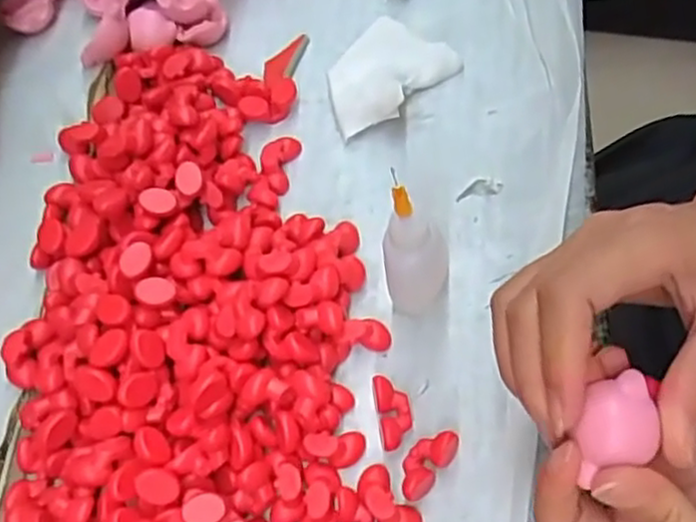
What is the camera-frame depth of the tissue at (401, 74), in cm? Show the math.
Opposite edges: (339, 131), (452, 48)
Physical size across the view ~ 7.3 cm
Size in the image = sqrt((452 - 339)**2 + (131 - 48)**2) = 140 px
Focal length ~ 720 px
Distance from the camera = focal length * physical size / size in the image = 720 * 7.3 / 140 = 37.5 cm
